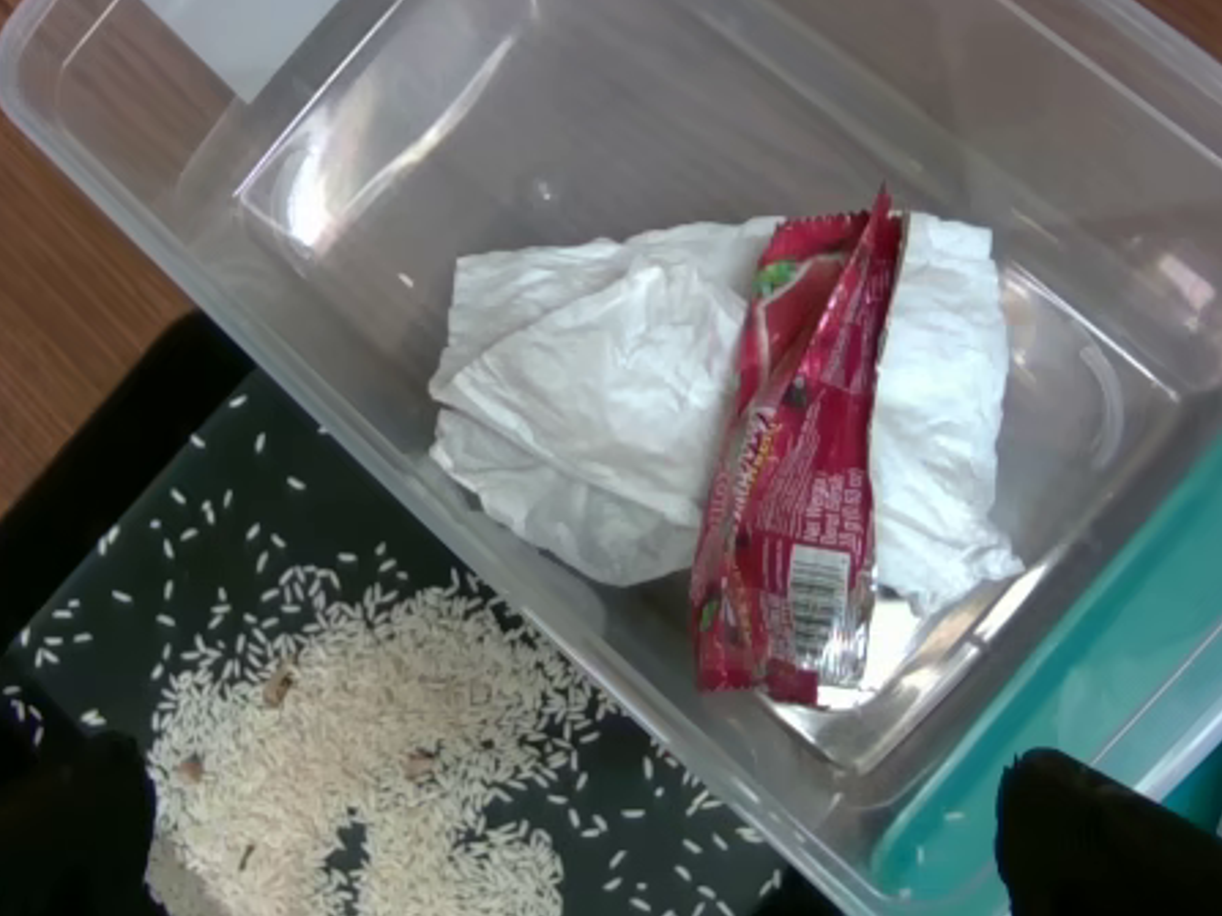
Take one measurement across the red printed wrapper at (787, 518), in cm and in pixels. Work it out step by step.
Real size ≈ 12.9 cm
Edges: (772, 697), (814, 220)
Size in the image = √((814 − 772)² + (697 − 220)²) = 479 px
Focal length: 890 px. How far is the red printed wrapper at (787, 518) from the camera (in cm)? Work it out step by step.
Depth = focal length × real size ÷ size in the image = 890 × 12.9 ÷ 479 = 24.0 cm
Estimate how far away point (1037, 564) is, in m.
0.276
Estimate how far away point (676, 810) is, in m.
0.286
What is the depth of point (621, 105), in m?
0.306
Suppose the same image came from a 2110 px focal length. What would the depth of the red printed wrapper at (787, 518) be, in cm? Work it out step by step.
Depth = focal length × real size ÷ size in the image = 2110 × 12.9 ÷ 479 = 56.8 cm
